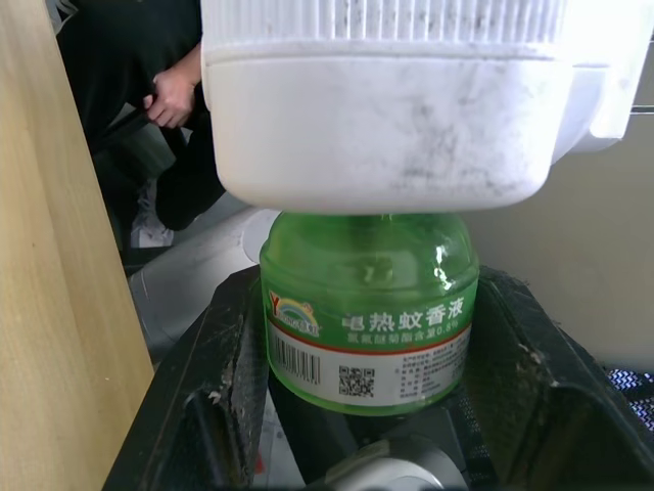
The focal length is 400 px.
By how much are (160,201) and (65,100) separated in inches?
22.71

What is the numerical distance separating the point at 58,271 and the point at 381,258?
225 mm

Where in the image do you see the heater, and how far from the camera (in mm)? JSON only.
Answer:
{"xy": [388, 102], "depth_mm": 50}

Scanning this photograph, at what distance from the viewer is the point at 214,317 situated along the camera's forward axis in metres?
0.071

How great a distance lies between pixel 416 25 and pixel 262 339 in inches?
2.32

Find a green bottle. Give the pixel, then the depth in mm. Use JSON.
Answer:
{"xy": [368, 312], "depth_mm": 63}

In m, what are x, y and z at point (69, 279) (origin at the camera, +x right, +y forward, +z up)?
(-0.143, 0.226, -0.021)

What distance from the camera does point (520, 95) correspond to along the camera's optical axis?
52 millimetres

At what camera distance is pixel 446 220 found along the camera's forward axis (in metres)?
0.069

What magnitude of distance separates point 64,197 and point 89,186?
0.063 feet

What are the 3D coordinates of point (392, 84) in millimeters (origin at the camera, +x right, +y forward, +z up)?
(8, 50, 19)

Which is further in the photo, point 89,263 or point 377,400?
point 89,263

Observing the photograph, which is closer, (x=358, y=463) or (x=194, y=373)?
(x=194, y=373)

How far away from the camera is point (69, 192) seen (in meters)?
0.257

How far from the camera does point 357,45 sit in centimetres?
4.9

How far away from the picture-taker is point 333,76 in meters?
0.050

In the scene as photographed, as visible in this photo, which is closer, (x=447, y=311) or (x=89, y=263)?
(x=447, y=311)

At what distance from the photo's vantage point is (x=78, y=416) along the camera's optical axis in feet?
0.633

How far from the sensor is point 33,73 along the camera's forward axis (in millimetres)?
293
